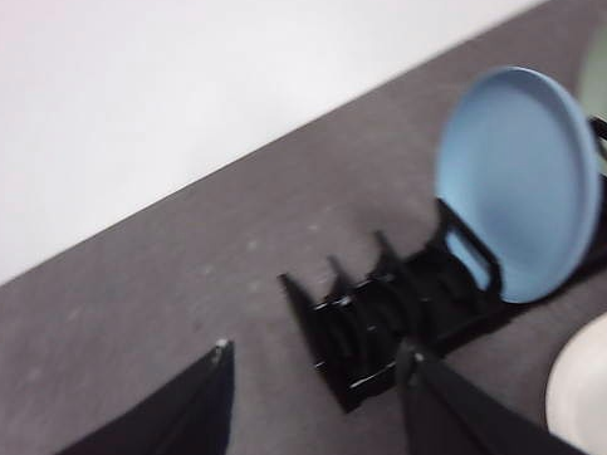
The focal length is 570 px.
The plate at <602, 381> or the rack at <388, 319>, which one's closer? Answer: the plate
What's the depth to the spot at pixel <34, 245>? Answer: roughly 85.4cm
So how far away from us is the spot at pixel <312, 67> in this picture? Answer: roughly 83.4cm
